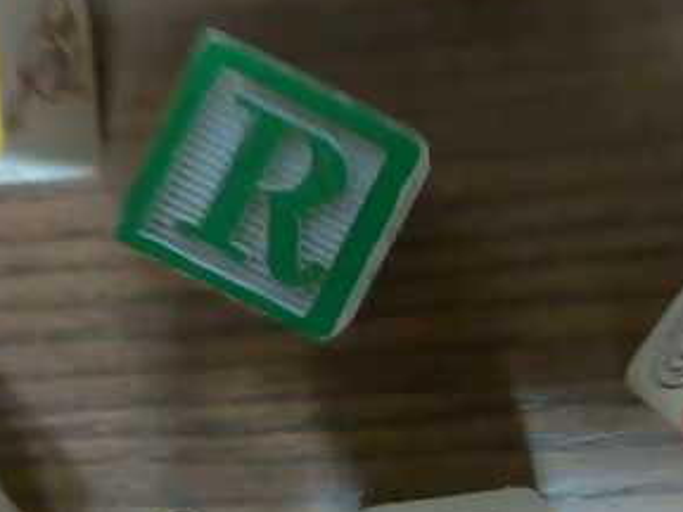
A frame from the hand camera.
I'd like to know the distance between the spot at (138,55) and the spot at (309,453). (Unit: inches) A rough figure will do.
3 in.

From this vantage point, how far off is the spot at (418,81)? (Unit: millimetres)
122 mm.

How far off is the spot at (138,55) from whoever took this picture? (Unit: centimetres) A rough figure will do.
13 cm.

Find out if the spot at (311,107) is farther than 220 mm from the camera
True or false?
False.

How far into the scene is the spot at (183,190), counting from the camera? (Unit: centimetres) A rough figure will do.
10 cm.

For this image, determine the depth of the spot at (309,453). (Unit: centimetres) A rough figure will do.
13 cm.

